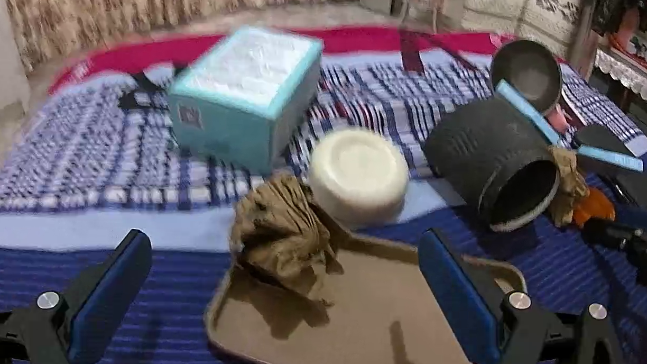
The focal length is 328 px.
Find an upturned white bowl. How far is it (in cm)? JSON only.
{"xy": [360, 177], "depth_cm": 17.2}
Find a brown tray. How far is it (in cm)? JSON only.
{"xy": [367, 334], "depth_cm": 11.9}
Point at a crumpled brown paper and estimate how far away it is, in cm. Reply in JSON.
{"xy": [283, 244], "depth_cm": 11.8}
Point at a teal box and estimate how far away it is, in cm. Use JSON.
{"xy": [246, 98], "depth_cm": 18.0}
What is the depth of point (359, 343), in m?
0.12
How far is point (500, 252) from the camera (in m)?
0.15
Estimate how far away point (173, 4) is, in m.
2.01
